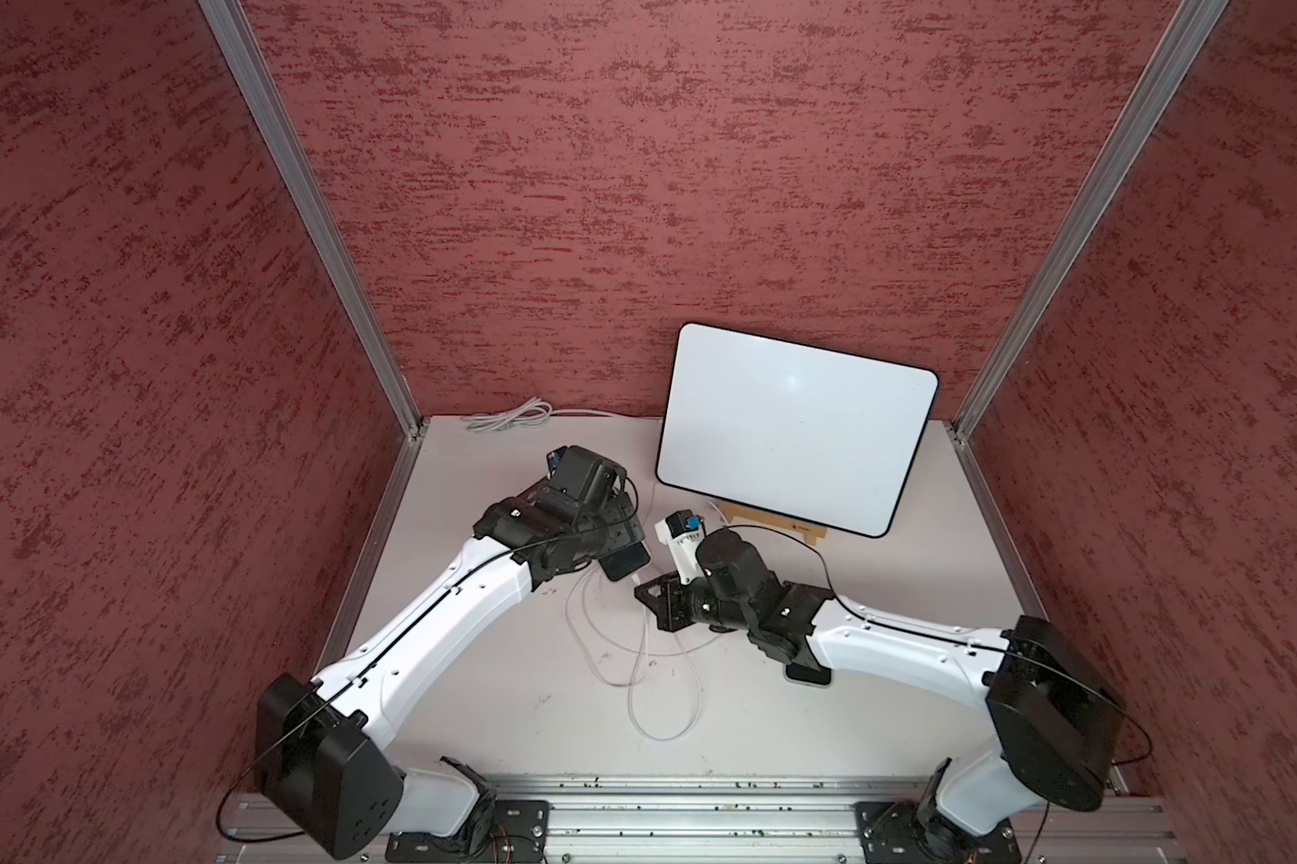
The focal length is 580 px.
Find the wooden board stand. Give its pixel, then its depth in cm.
(811, 534), 102.2 cm
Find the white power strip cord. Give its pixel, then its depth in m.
(534, 408), 1.212 m
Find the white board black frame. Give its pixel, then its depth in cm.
(807, 433), 91.8 cm
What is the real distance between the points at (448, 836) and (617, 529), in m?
0.375
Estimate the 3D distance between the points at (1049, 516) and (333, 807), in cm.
109.5
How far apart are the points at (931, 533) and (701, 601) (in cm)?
59.3
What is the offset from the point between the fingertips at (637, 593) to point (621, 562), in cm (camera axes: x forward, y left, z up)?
-0.5, 2.2, 4.5
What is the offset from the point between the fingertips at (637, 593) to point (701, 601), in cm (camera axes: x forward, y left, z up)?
-10.6, -8.3, 1.2
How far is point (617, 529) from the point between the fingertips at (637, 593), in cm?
14.3
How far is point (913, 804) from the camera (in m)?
0.768
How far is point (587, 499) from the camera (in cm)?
61.2
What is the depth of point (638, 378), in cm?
118.7
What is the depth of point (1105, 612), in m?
0.876
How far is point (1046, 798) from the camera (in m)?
0.472
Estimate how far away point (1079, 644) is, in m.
0.927
